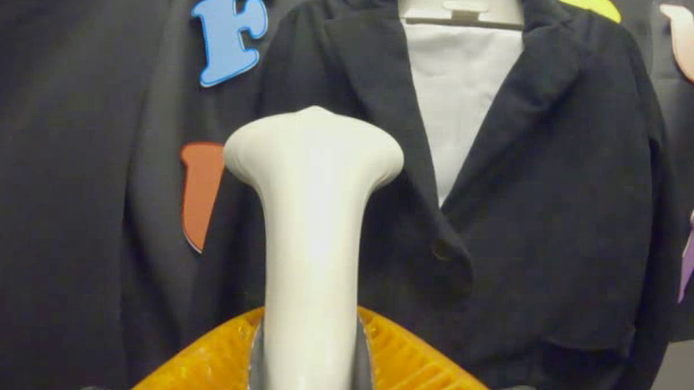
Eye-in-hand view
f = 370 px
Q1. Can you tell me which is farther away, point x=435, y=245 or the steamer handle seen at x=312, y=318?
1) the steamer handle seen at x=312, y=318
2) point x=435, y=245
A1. 2

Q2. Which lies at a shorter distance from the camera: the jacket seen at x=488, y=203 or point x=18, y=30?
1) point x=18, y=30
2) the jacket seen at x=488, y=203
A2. 2

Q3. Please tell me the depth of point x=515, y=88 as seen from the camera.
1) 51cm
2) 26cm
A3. 2

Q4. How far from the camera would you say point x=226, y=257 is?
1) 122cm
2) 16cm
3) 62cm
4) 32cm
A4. 4

